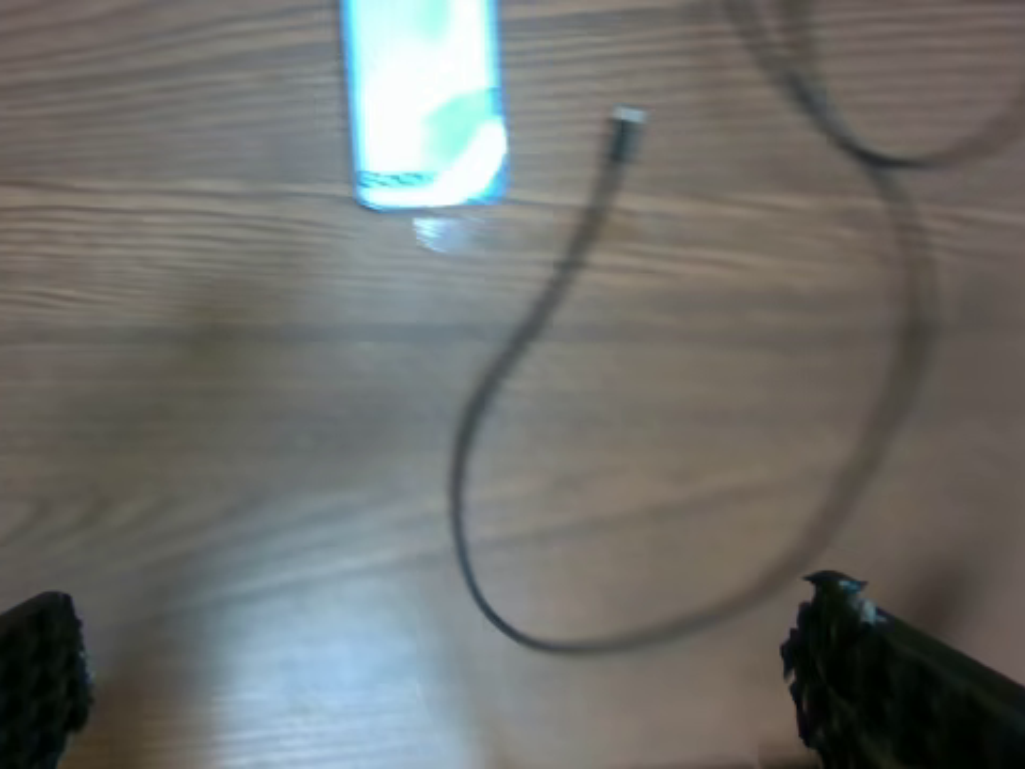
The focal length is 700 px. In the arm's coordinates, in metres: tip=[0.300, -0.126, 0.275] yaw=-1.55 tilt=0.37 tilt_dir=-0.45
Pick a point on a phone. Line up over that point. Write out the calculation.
Phone: pixel (428, 120)
Where the gripper would land: (325, 379)
Gap right in the picture ≈ 0.052 m
Gap up in the picture ≈ 0.135 m
Picture right, in the arm's axes = (cos(yaw), sin(yaw)) = (cos(-1.55), sin(-1.55)) = (0.021, -1.000)
Picture up, in the arm's axes = (-sin(yaw), cos(yaw)) = (1.000, 0.021)
Move = gap right * picture right + gap up * picture up = 0.052 * (0.021, -1.000) + 0.135 * (1.000, 0.021) = (0.136, -0.049) m
New position = tip + move = (0.300, -0.126) + (0.136, -0.049) = (0.436, -0.175) m
Length of the move = sqrt(0.136^2 + (-0.049)^2) = 0.145 m
Lined up to begin with (within 0.02 m)? 0.145 >= 0.02, so no
